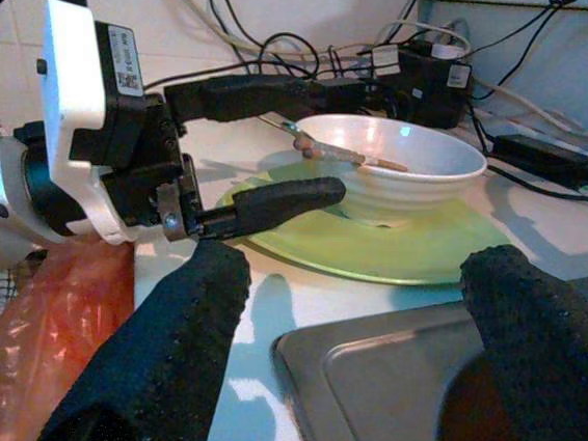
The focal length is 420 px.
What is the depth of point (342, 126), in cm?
40.1
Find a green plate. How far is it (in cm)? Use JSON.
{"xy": [423, 252], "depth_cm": 31.6}
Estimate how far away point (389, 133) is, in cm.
41.0
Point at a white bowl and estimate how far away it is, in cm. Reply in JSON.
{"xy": [444, 165], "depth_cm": 37.8}
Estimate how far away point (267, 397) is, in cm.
19.6
